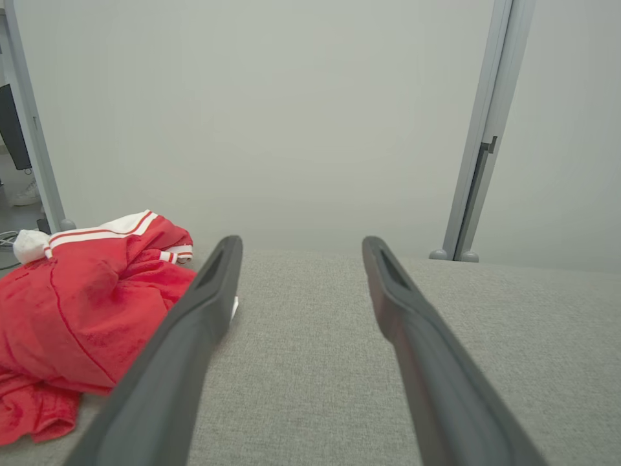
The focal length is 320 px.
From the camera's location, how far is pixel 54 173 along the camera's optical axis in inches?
31.18

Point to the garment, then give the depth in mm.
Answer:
[61, 316], 187 mm

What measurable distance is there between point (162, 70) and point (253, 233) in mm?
409

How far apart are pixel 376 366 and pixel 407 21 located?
0.591 m

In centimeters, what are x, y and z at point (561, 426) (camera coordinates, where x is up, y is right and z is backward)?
(-13.9, 18.0, -21.9)

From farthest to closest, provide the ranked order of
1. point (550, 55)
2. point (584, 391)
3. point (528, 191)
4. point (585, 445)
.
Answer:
1. point (528, 191)
2. point (550, 55)
3. point (584, 391)
4. point (585, 445)

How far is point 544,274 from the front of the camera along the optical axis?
42.5cm

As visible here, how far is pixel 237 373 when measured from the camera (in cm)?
26.0

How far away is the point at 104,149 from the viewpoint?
2.439 feet

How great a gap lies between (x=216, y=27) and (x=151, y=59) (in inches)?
6.25

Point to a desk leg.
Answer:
(32, 122)

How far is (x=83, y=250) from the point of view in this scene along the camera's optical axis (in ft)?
0.863

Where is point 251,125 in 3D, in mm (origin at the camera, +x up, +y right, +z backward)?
(232, -128, -673)

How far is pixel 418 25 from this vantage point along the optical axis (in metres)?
0.557

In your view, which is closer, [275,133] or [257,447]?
[257,447]

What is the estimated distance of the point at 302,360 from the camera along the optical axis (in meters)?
0.272

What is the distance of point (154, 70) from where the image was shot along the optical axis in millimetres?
650

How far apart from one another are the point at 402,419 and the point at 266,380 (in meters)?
0.105

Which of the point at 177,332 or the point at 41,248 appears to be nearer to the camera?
the point at 177,332
